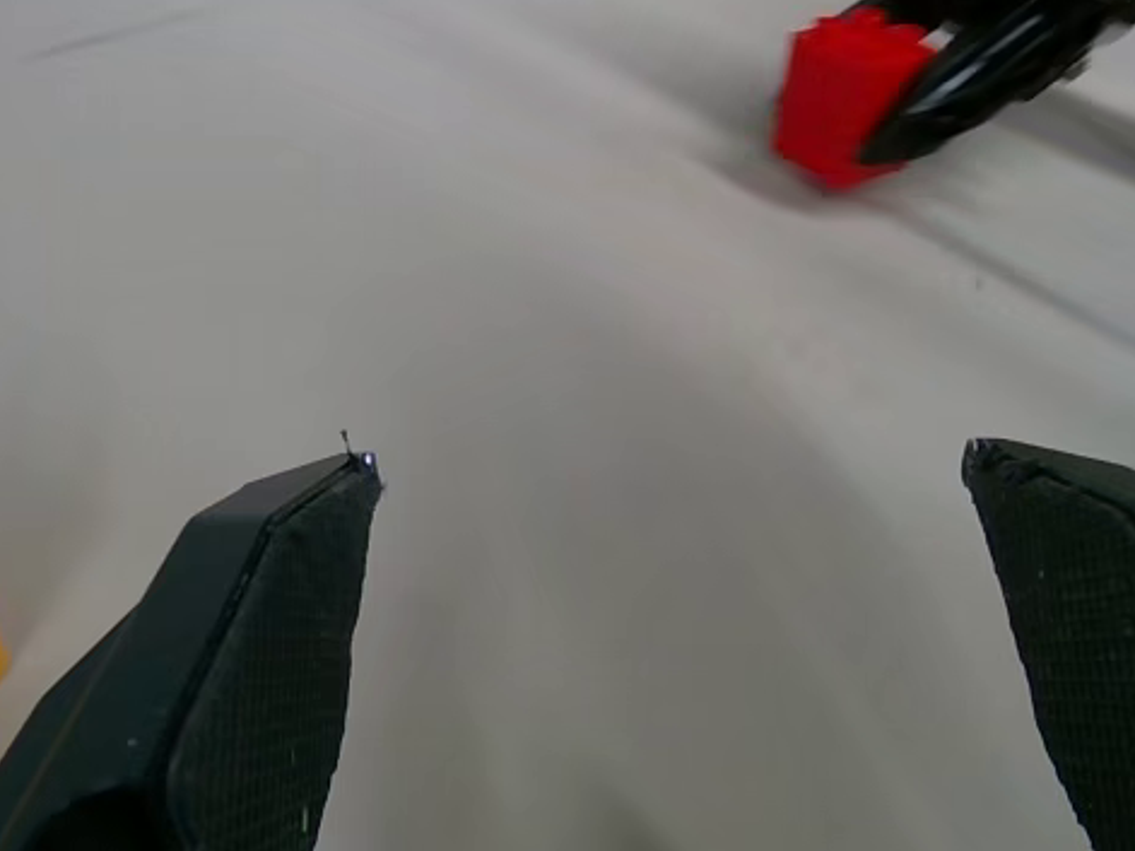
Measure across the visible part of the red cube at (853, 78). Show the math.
True size ~ 5.2 cm
Endpoints: (822, 185), (874, 11)
Size in the image = sqrt((874 - 822)**2 + (185 - 11)**2) = 182 px
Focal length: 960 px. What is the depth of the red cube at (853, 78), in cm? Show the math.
Depth = focal length * true size / size in the image = 960 * 5.2 / 182 = 27.4 cm
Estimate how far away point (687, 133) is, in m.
0.321
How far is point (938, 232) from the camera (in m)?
0.294
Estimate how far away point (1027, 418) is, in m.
0.235
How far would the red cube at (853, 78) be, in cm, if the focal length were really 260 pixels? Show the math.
Depth = focal length * true size / size in the image = 260 * 5.2 / 182 = 7.4 cm
